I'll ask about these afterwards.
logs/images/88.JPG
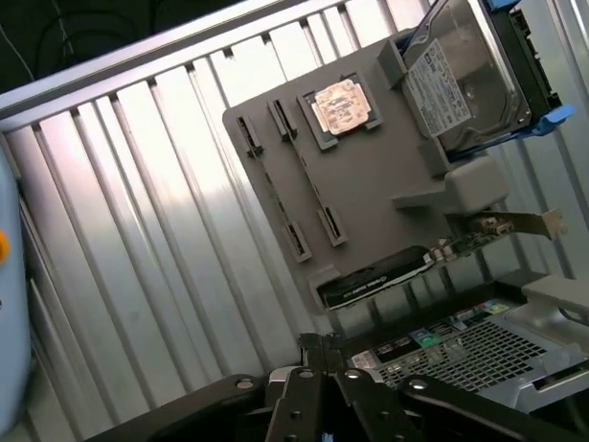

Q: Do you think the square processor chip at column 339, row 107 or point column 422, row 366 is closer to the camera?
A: point column 422, row 366
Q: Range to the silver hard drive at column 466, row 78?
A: 10.0 inches
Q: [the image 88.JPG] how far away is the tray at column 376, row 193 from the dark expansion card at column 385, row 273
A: 3.8 inches
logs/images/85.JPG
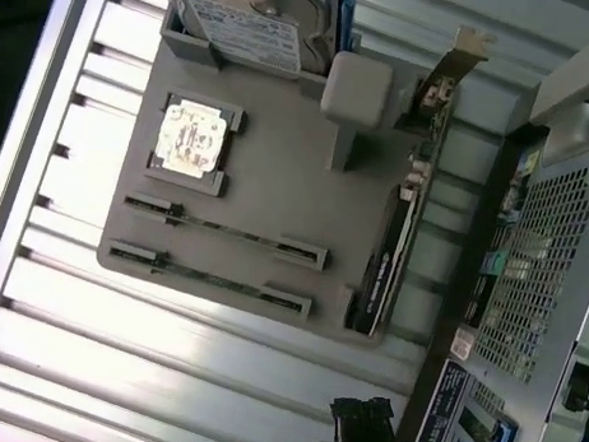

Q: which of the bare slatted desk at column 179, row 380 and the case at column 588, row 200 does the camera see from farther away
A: the bare slatted desk
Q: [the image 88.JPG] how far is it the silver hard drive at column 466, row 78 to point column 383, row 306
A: 8.6 inches
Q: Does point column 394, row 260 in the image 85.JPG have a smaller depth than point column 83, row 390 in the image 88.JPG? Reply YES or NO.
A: YES
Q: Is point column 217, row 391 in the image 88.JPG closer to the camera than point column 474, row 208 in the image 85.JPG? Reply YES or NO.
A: YES
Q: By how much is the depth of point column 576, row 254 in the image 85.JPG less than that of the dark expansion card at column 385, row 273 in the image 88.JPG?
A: 2.8 inches
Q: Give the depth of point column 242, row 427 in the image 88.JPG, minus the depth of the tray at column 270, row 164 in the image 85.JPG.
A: -10.7 inches
